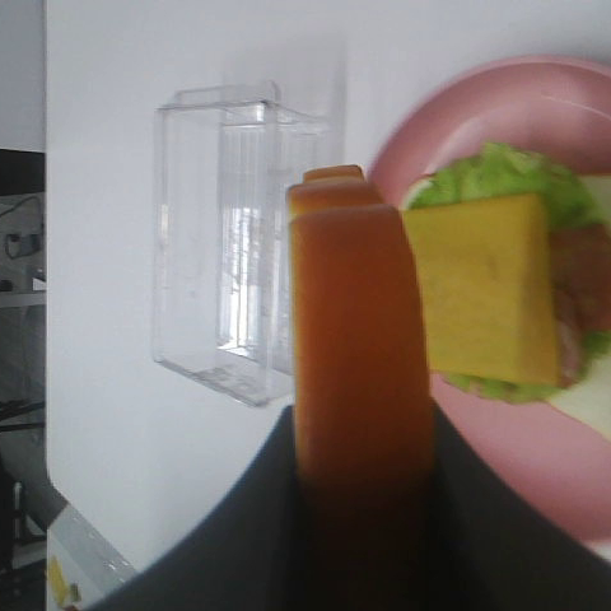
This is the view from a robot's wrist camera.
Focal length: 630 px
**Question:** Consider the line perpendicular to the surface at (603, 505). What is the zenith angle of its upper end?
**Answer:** about 54°

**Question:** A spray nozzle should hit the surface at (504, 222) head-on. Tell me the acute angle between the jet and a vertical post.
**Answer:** about 6°

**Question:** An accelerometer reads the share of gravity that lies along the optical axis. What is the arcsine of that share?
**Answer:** about 41°

